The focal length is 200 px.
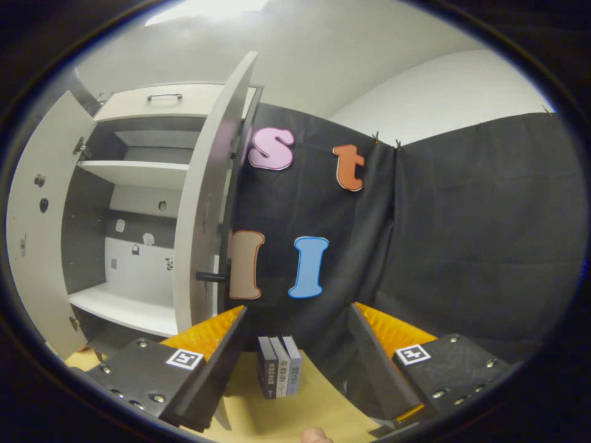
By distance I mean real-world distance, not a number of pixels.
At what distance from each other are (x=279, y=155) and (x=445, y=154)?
2.511 ft

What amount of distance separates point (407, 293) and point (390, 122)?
1199mm

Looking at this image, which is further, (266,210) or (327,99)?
(327,99)

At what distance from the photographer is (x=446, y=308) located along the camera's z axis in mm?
509

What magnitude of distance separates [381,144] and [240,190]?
2.650ft

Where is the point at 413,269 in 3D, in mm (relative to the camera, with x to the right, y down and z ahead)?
(495, 224, 700)

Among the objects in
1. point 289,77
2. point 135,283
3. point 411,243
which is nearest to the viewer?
point 135,283

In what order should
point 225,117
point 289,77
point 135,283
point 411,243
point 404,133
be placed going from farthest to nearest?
point 289,77 > point 404,133 > point 411,243 > point 135,283 > point 225,117

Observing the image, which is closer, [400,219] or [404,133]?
[400,219]

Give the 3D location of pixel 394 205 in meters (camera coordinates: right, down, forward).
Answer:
(0.486, -0.089, 0.875)

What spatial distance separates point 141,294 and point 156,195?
1.380ft

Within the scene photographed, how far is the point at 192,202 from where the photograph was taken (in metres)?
0.149

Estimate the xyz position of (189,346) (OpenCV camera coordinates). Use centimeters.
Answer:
(-5.9, 7.8, 7.7)

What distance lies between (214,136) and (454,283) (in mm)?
833

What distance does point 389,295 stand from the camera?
75.0cm

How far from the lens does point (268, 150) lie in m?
0.773

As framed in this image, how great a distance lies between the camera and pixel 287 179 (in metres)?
0.796

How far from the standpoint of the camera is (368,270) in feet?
2.718

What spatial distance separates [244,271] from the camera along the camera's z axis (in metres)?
0.745

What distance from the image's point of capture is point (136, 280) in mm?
520

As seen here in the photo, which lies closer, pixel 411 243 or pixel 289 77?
pixel 411 243

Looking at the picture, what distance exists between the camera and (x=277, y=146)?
78.7cm

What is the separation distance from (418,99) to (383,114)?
0.322 m
